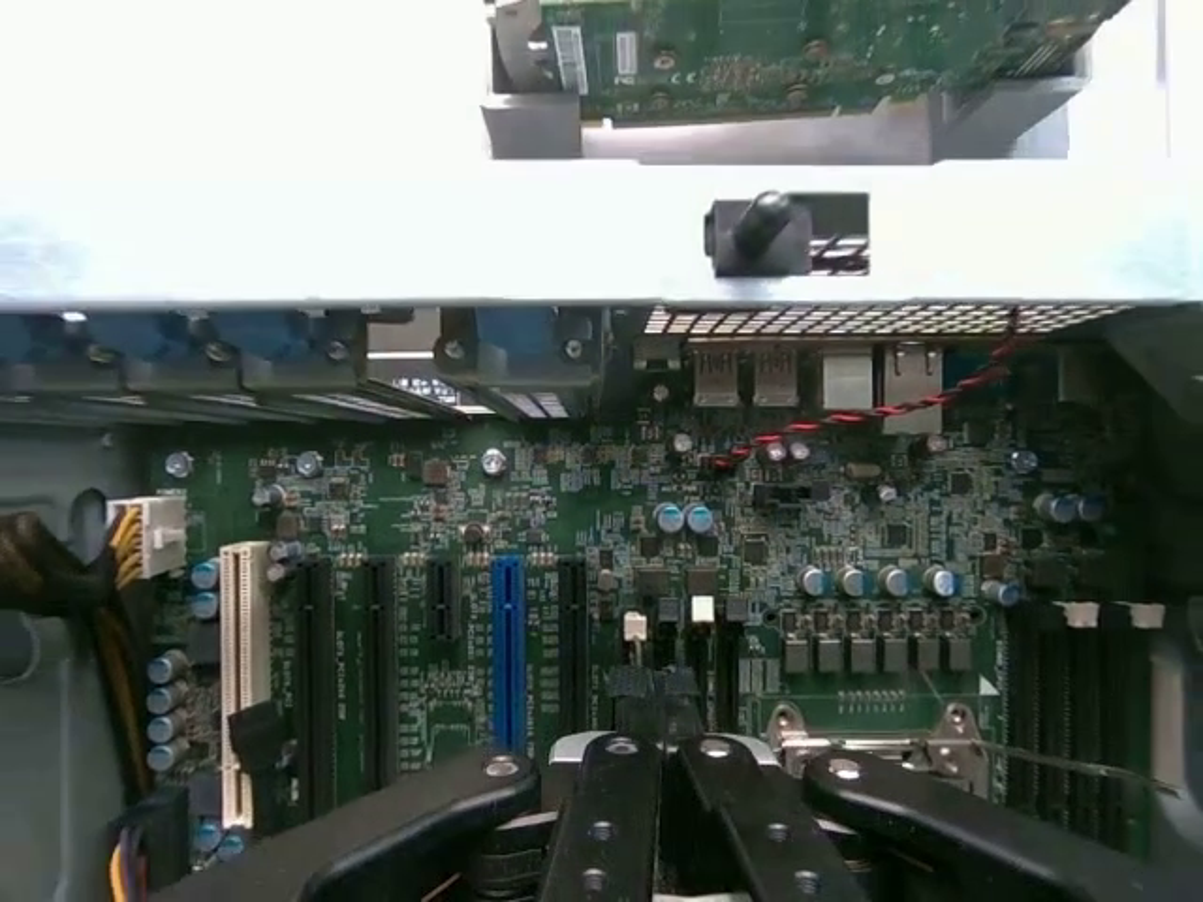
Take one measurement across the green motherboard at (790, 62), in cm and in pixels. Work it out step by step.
Physical span ≈ 14.9 cm
Edge pixels: (555, 62), (1070, 62)
Span in the image = 1070 - 555 = 515 px
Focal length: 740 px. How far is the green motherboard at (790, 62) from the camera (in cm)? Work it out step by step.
Depth = focal length · physical span / span in the image = 740 · 14.9 / 515 = 21.4 cm
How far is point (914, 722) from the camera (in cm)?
23.8
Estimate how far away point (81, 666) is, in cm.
21.5
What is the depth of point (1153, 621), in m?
0.22
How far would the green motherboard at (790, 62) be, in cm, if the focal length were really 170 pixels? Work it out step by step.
Depth = focal length · physical span / span in the image = 170 · 14.9 / 515 = 4.9 cm
